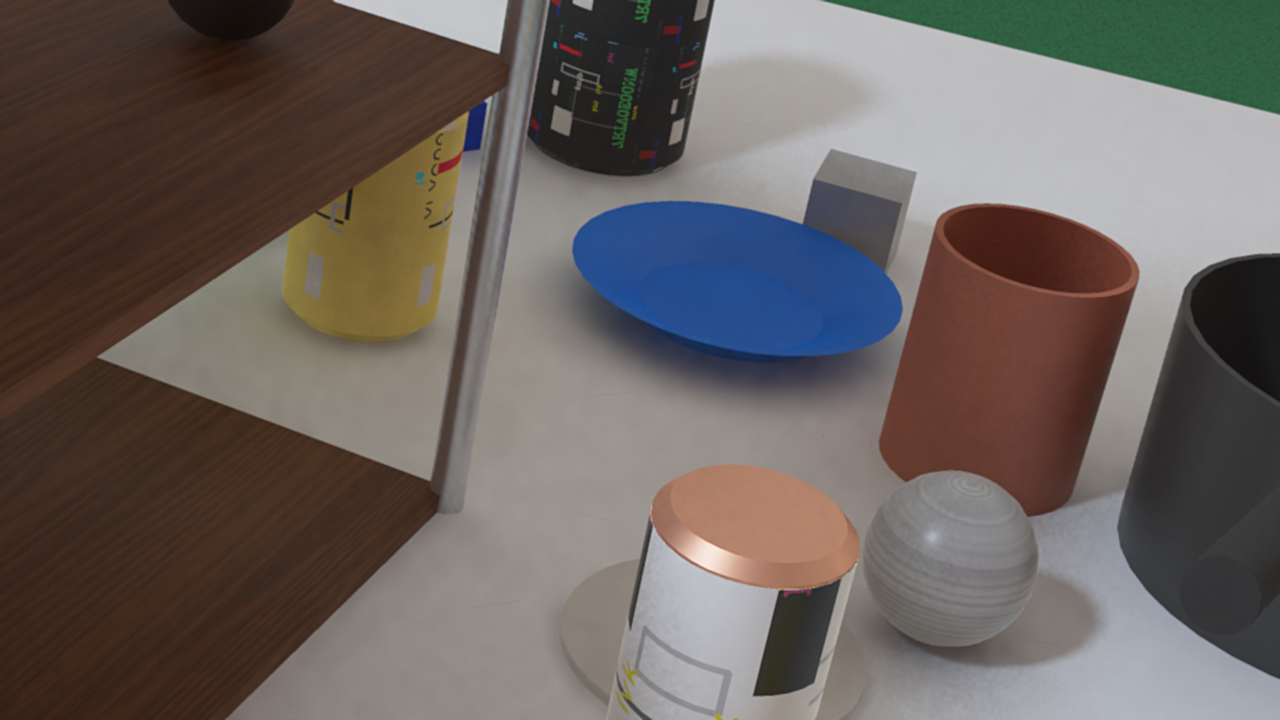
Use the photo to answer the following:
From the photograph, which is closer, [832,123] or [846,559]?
[846,559]

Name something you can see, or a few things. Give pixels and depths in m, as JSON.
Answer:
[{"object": "mug", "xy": [1008, 351], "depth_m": 0.843}, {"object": "block", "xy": [861, 204], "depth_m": 1.025}]

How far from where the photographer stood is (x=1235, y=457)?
798 millimetres

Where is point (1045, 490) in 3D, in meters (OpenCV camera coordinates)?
(0.152, 0.049, 0.875)

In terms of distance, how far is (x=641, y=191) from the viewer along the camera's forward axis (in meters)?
1.083

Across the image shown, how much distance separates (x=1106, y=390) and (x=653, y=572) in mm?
455

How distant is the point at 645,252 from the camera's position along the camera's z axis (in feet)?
3.295

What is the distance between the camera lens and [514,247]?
1005 millimetres

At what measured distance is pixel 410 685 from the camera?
71.7 cm

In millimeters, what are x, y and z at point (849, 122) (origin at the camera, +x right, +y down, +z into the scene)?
(108, -123, 1210)

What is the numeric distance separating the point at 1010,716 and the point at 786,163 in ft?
1.452

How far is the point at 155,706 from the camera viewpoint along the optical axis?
674mm

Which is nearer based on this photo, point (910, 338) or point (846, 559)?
point (846, 559)

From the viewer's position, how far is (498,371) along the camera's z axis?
0.904m

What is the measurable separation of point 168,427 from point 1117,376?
0.414 metres

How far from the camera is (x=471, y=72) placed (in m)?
0.719

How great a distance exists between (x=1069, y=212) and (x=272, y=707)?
0.588 meters

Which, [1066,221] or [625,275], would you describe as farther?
[625,275]
